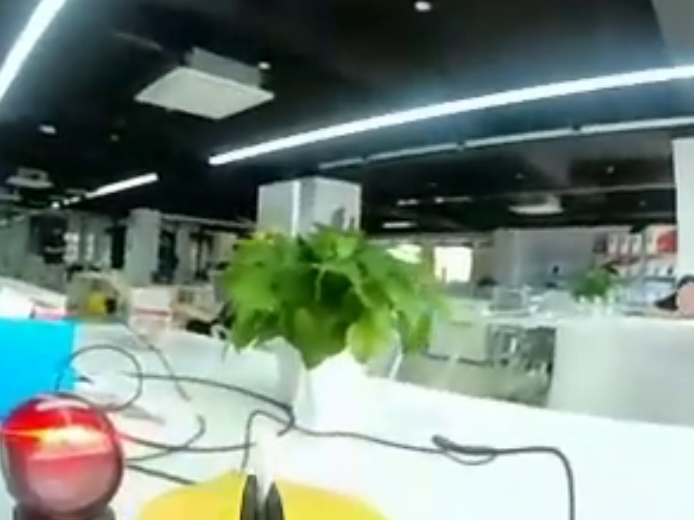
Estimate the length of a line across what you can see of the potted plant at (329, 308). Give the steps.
Actual size ≈ 24.2 cm
Opposite edges: (278, 234), (368, 363)
Size in pixels = √((368 - 278)² + (363 - 234)²) = 157 px
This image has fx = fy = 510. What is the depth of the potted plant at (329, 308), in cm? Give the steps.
Depth = focal length × actual size / size in pixels = 510 × 24.2 / 157 = 78.6 cm
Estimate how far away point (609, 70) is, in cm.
315.3
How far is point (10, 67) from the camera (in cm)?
379.1
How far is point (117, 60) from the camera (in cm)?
392.4
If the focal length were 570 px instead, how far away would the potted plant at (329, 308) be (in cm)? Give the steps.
Depth = focal length × actual size / size in pixels = 570 × 24.2 / 157 = 87.9 cm
